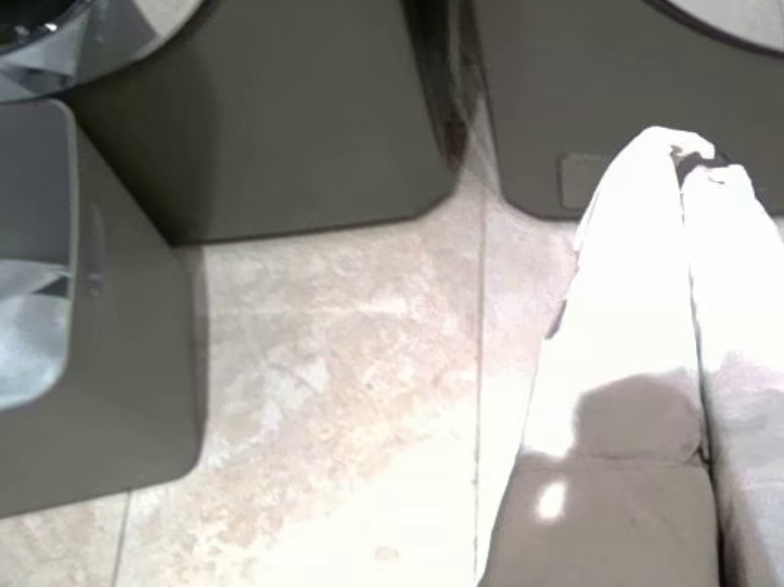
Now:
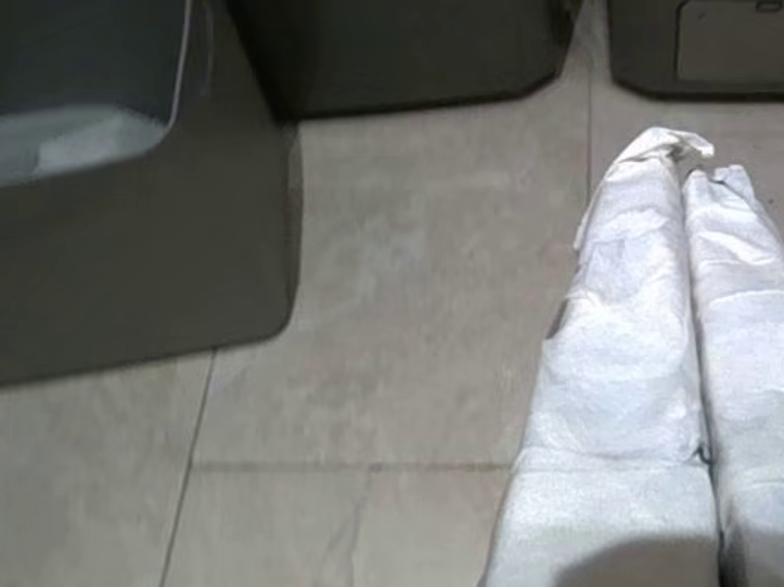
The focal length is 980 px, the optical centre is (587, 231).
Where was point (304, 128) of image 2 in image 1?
[207, 253]
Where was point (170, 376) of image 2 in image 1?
[88, 515]
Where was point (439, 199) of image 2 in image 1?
[340, 329]
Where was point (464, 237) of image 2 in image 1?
[364, 368]
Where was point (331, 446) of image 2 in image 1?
[241, 582]
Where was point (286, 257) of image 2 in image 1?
[193, 399]
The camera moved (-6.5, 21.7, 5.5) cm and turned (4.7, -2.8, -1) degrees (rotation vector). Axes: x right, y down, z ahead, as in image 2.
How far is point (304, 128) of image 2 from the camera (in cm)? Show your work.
Match in image 1: (207, 253)
Lens distortion: small
Corrected for the turn = (207, 253) rotated by (-4.7, 2.8, 1) degrees = (258, 327)
Parallax in y = 327 − 128 = 199 px
Pixels from centre = 327 − 231 = 96 px
Depth = (focal length × move down − pixels from centre × move ahead) ÷ parallax = (980 × 21.7 − 96 × 5.5) ÷ 199 = (21266 − 528) ÷ 199 = 20738 ÷ 199 = 104.2 cm
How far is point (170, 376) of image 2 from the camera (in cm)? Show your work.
Match in image 1: (88, 515)
Lens distortion: small
Corrected for the turn = (88, 515) rotated by (-4.7, 2.8, 1) degrees = (129, 588)
Parallax in y = 588 − 376 = 212 px
Pixels from centre = 588 − 231 = 357 px
Depth = (focal length × move down − pixels from centre × move ahead) ÷ parallax = (980 × 21.7 − 357 × 5.5) ÷ 212 = (21266 − 1963.5) ÷ 212 = 19302.5 ÷ 212 = 91.0 cm
